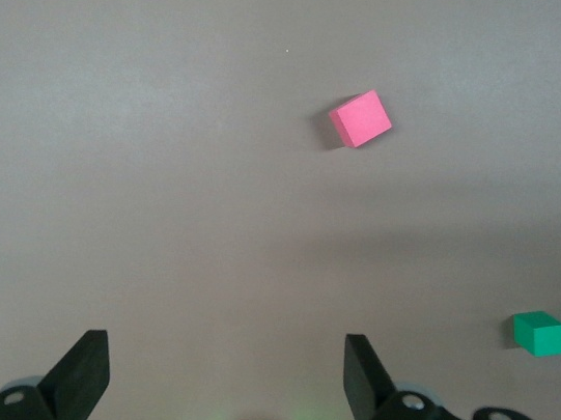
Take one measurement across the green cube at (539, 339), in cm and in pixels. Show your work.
Physical size ≈ 7.2 cm
Opposite edges: (539, 311), (539, 356)
Size in pixels = 356 − 311 = 45 px
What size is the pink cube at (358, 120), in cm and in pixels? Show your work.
Physical size ≈ 6.9 cm
Opposite edges: (337, 131), (383, 108)
Size in pixels = √((383 − 337)² + (131 − 108)²) = 51 px
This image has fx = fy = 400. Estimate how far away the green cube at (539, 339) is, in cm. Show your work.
Depth = focal length × physical size ÷ size in pixels = 400 × 7.2 ÷ 45 = 64.0 cm
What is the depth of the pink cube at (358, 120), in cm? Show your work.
Depth = focal length × physical size ÷ size in pixels = 400 × 6.9 ÷ 51 = 54.1 cm
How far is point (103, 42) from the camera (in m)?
0.598
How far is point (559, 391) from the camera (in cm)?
69.5
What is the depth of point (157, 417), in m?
0.704
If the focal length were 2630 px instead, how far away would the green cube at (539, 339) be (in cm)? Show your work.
Depth = focal length × physical size ÷ size in pixels = 2630 × 7.2 ÷ 45 = 420.8 cm
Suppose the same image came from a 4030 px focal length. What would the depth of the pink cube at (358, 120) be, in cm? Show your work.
Depth = focal length × physical size ÷ size in pixels = 4030 × 6.9 ÷ 51 = 545.2 cm
